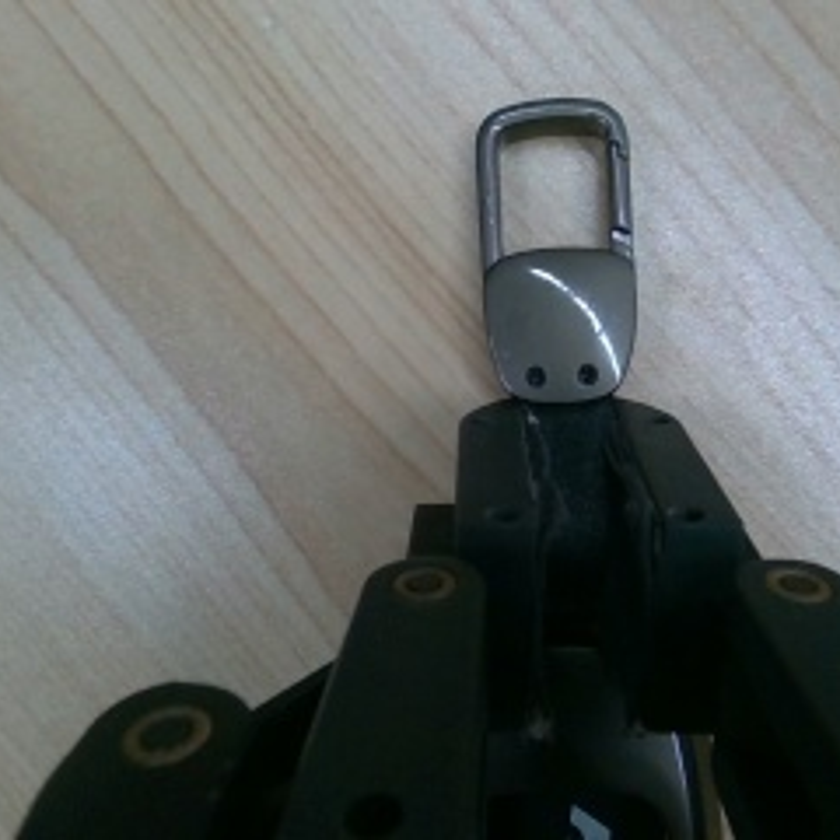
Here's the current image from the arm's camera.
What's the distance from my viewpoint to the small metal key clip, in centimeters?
I'd say 8.5 cm.
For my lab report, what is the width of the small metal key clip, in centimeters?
The small metal key clip: about 1.9 cm.
